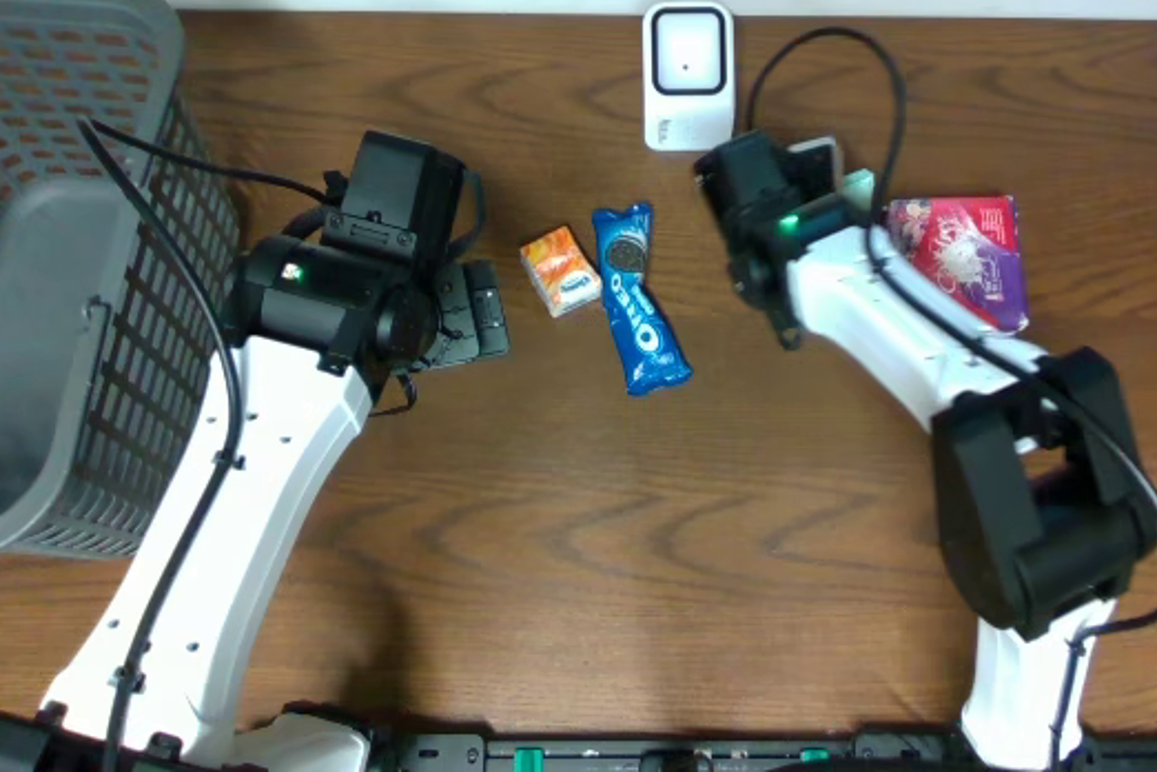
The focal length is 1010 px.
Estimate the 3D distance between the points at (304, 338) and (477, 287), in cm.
23.3
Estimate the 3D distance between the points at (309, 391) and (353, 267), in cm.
6.6
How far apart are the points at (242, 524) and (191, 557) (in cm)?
2.3
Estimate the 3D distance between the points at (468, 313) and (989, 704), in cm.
42.0
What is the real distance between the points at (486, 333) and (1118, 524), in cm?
39.5
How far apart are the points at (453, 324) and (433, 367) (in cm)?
3.0
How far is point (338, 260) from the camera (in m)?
0.48
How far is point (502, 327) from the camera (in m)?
0.68
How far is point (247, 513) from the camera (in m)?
0.43
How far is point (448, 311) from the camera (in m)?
0.66
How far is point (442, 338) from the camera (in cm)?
65.7
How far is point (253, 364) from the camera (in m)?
0.46
